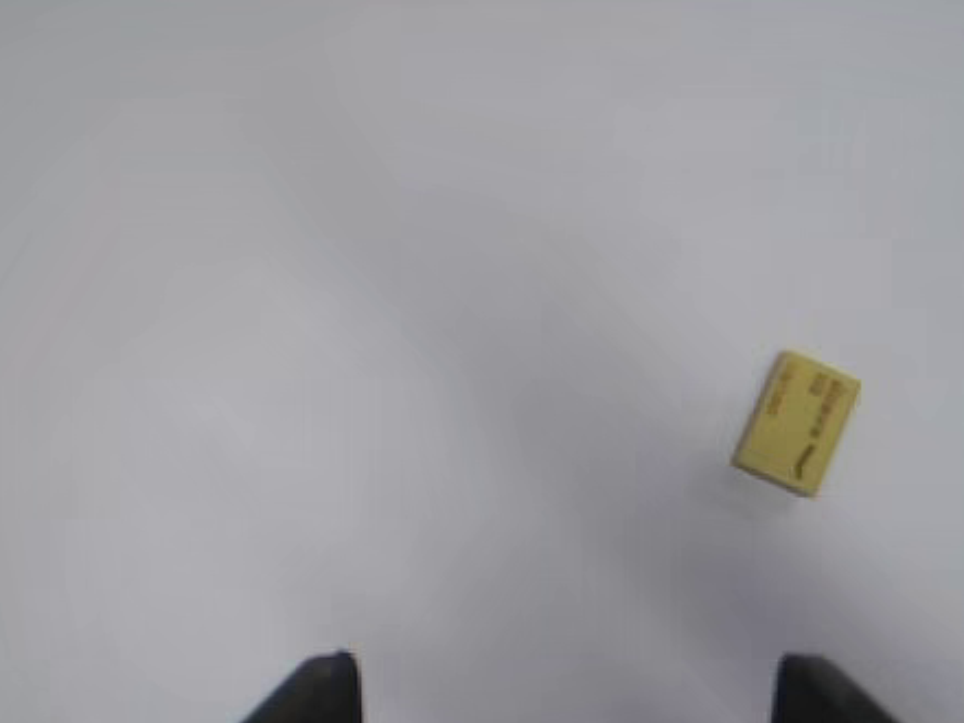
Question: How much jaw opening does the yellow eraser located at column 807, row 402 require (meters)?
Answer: 0.021 meters, roughly.

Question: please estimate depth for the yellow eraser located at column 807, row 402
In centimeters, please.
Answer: It's 27.2 centimeters away.

